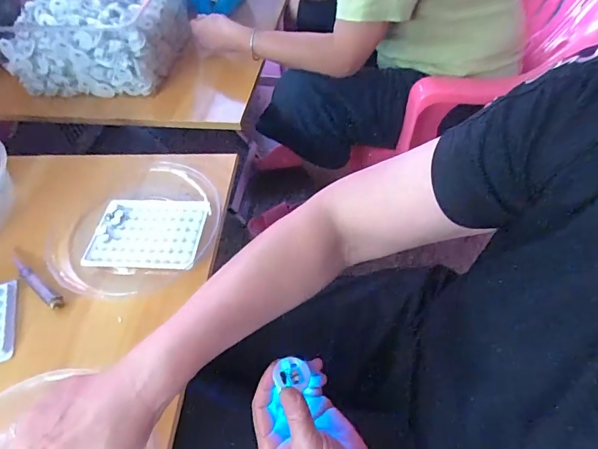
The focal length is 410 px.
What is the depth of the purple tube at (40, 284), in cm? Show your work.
Edge pixels: (14, 262), (63, 306)
True size ≈ 7.4 cm
Size in pixels = √((63 − 14)² + (306 − 262)²) = 66 px
Depth = focal length × true size / size in pixels = 410 × 7.4 / 66 = 46.0 cm
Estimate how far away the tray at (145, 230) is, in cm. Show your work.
Edge pixels: (80, 263), (209, 204)
True size ≈ 16.8 cm
Size in pixels = √((209 − 80)² + (263 − 204)²) = 142 px
Depth = focal length × true size / size in pixels = 410 × 16.8 / 142 = 48.5 cm
